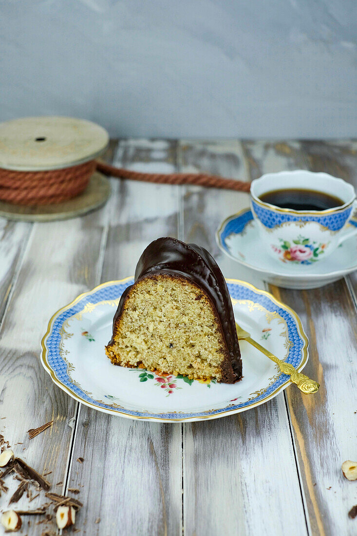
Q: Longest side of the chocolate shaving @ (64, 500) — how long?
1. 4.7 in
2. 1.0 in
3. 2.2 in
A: 2. 1.0 in
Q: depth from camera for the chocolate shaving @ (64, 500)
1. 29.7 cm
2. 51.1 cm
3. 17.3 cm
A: 2. 51.1 cm
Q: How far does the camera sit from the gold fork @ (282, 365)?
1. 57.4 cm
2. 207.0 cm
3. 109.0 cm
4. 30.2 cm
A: 1. 57.4 cm
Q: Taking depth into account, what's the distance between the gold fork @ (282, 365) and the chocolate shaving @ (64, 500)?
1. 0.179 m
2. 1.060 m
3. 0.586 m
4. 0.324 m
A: 1. 0.179 m
